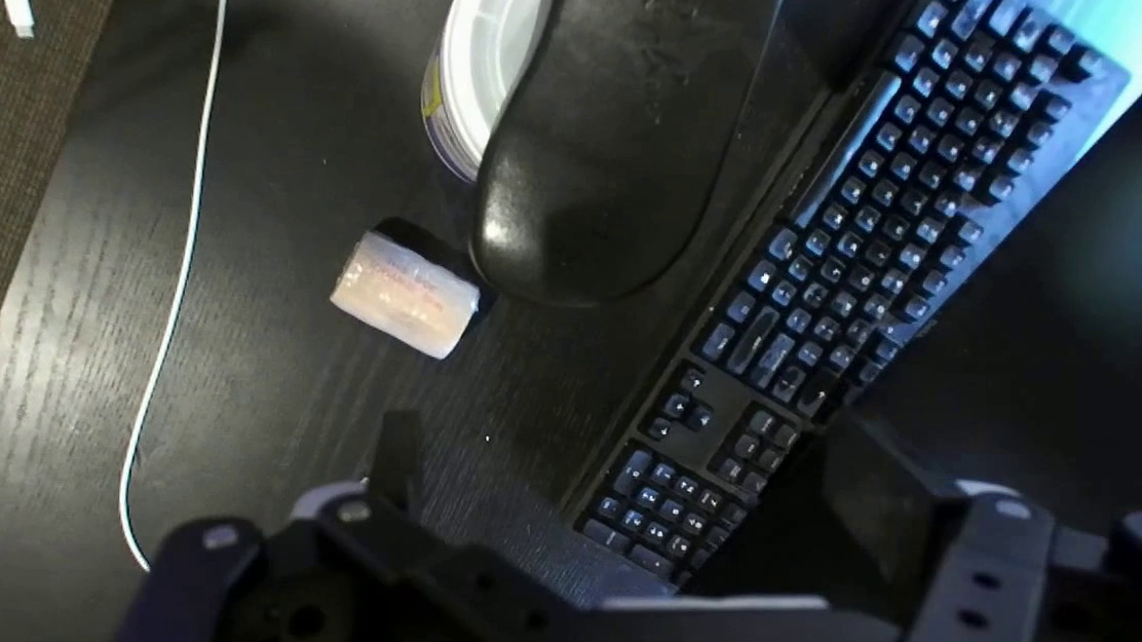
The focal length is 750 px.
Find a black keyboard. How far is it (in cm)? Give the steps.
Position in the image: (975, 108)
Edge pixels: (752, 220), (905, 344)
Apparent span = sqrt((905 - 752)^2 + (344 - 220)^2) = 197 px
Real span: about 12.7 cm
Distance = focal length * real span / apparent span = 750 * 12.7 / 197 = 48.4 cm
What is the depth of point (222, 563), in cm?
10.2
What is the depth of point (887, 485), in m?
0.138
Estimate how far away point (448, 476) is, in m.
0.515
